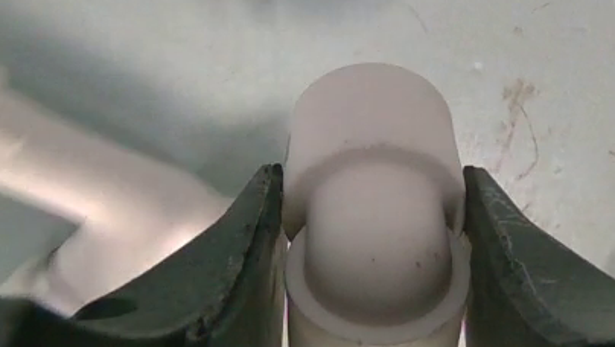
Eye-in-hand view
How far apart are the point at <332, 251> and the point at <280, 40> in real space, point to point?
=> 72 millimetres
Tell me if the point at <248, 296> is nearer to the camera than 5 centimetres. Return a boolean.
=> false
